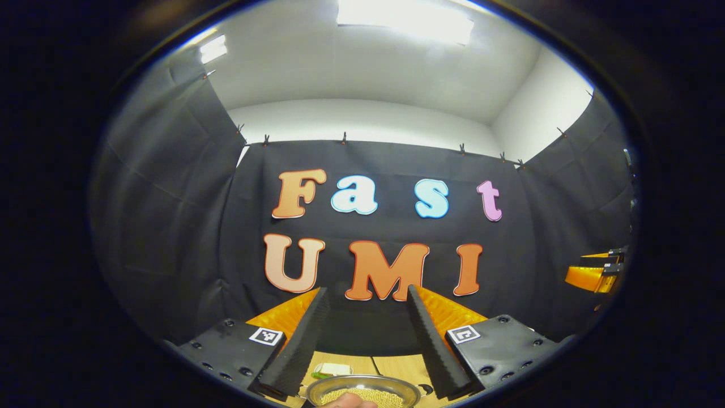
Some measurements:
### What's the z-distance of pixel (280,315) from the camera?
Looks like 8.3 cm.

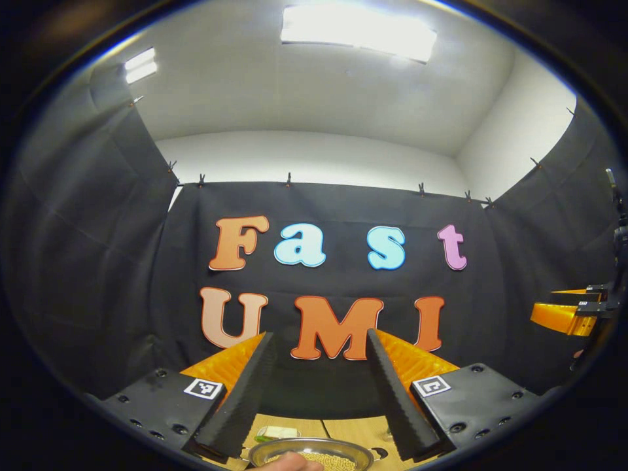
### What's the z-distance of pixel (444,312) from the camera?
Looks like 62.7 cm.

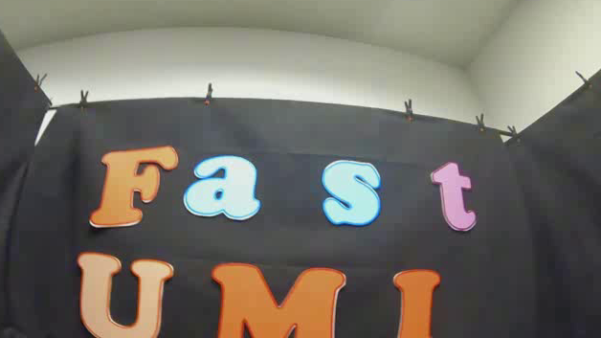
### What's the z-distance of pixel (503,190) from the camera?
Looks like 91.6 cm.

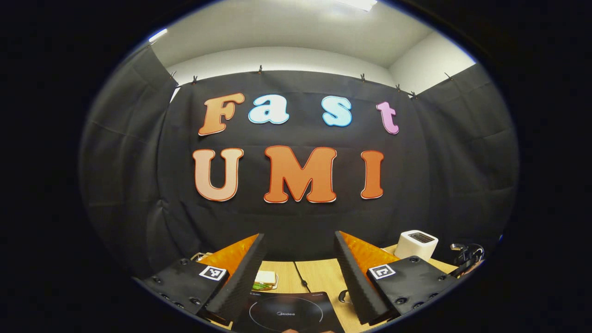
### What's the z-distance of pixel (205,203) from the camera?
Looks like 67.8 cm.

